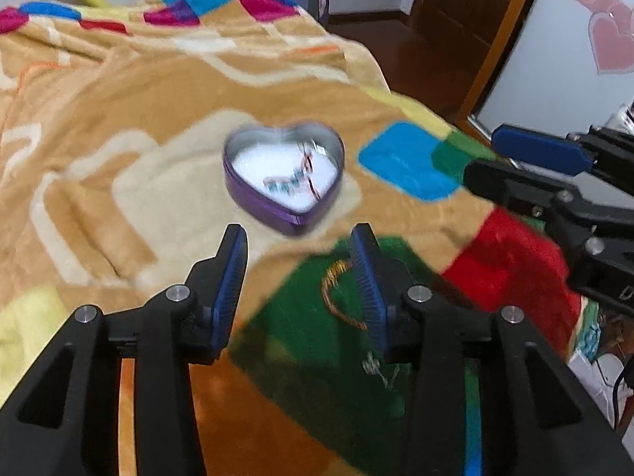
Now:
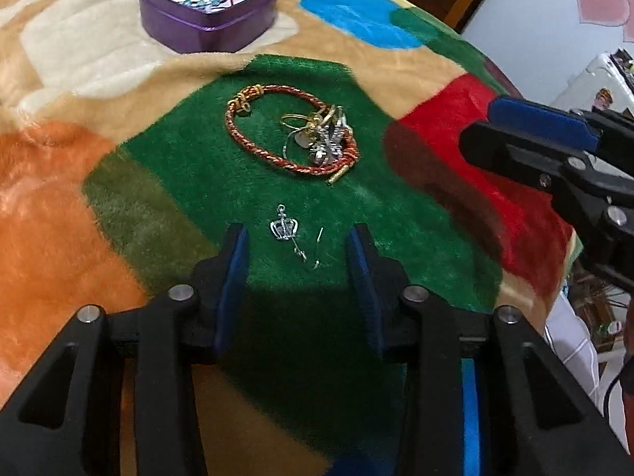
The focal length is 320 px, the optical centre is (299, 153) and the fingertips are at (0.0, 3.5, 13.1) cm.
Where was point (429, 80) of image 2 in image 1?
[465, 230]
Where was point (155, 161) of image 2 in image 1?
[278, 331]
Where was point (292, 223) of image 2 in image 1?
[376, 363]
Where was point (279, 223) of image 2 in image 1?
[368, 362]
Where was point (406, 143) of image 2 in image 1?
[447, 292]
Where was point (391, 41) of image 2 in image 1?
[435, 190]
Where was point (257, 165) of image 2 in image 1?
[349, 327]
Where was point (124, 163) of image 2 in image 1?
[255, 334]
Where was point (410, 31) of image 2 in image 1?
[449, 173]
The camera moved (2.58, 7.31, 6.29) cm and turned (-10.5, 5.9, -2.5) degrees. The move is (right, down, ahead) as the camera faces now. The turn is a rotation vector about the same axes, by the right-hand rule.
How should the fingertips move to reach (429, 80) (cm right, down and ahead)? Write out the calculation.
Same point in image 1: (465, 230)
Lens distortion: too large to triangulate
Estimated depth ≈ 19.4 cm
Right of the camera ≈ 8.5 cm
Down from the camera ≈ -4.8 cm
Offset = (right, down, depth) - fingertips = (8.5, -4.8, 19.4) - (0.0, 3.5, 13.1) = (8.5, -8.3, 6.3) cm
Between the fingers? no
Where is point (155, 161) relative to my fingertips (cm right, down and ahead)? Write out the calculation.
Same point in image 1: (278, 331)
Lens distortion: too large to triangulate
Estimated depth ≈ 12.8 cm
Right of the camera ≈ -6.2 cm
Down from the camera ≈ 0.4 cm
Offset = (right, down, depth) - fingertips = (-6.2, 0.4, 12.8) - (0.0, 3.5, 13.1) = (-6.2, -3.1, -0.3) cm
Between the fingers? no
